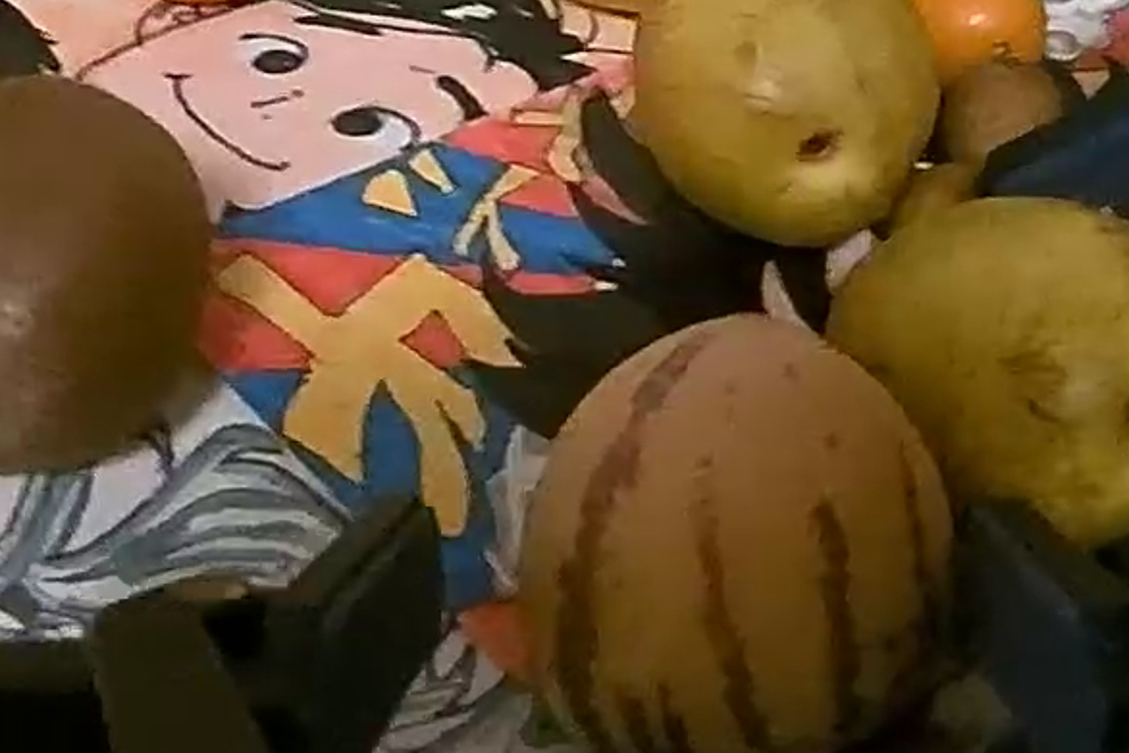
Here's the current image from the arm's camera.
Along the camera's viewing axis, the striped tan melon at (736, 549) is 14 cm out.
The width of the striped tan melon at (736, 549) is 5 cm.
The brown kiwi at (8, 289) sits 16 cm from the camera.
